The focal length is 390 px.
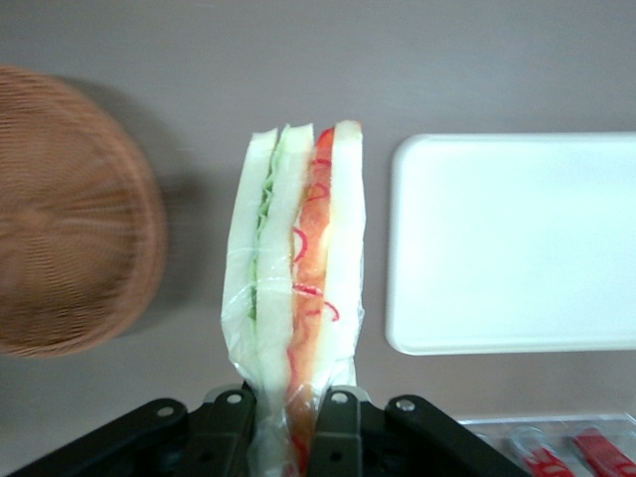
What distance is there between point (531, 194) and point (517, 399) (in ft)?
0.916

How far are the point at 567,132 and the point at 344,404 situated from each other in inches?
17.22

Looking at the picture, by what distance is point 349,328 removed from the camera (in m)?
0.131

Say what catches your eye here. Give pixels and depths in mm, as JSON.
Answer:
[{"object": "wrapped sandwich", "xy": [296, 288], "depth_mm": 133}]

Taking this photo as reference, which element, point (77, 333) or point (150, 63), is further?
point (77, 333)

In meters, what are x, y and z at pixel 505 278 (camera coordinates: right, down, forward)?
(0.222, 0.042, 0.461)

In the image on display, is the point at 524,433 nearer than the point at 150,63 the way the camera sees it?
No

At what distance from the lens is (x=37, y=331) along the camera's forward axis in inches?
16.70

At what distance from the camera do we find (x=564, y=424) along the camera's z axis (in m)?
0.519

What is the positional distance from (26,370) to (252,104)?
432mm

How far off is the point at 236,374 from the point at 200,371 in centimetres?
4.5

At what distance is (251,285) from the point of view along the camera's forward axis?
0.451 feet

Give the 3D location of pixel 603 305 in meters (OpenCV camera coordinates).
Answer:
(0.352, 0.077, 0.477)

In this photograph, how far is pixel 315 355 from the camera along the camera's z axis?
123 millimetres

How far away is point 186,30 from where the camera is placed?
380 mm

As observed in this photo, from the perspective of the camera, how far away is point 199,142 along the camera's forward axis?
1.343 ft

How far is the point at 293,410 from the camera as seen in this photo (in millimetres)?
115

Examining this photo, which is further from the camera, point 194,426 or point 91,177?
point 91,177
